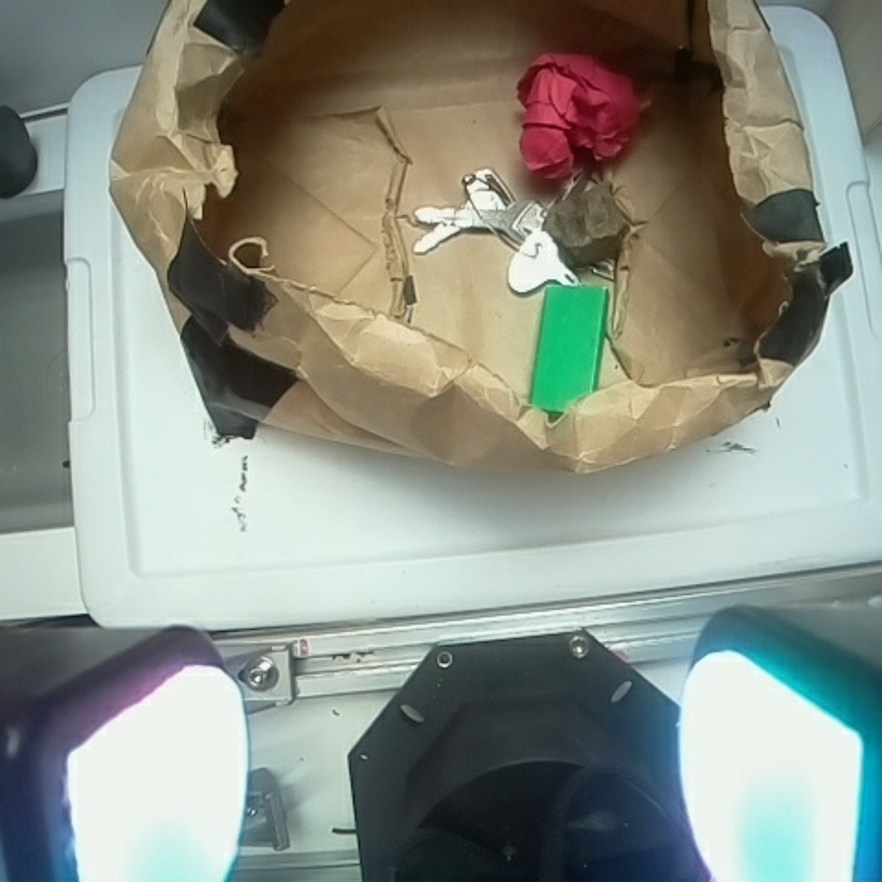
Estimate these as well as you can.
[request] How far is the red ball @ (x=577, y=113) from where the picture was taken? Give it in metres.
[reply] 0.267 m
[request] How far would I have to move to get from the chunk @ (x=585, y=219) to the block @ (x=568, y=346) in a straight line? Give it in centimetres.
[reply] 5.6 cm
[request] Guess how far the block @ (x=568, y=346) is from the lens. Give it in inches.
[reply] 10.9 in
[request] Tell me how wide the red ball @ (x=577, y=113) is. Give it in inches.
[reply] 2.2 in
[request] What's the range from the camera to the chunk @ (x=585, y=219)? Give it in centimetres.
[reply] 26.6 cm
